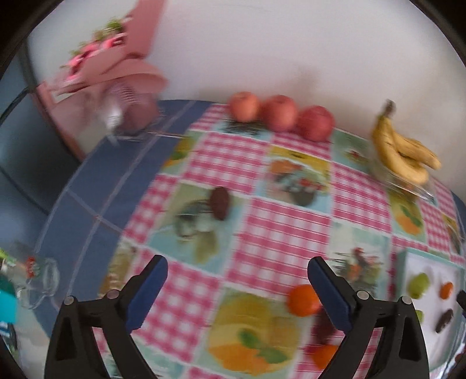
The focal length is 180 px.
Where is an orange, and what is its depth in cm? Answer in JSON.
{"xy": [303, 299], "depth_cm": 15.7}
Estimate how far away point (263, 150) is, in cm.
29.5
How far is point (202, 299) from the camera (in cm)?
18.7
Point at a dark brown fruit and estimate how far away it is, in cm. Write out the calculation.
Location: (219, 201)
Edge pixels: (219, 187), (219, 219)
Apparent size = 219 - 187 = 32 px
Actual size ≈ 4.2 cm
Depth = focal length × actual size / apparent size = 180 × 4.2 / 32 = 23.6 cm
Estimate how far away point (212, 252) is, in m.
0.217
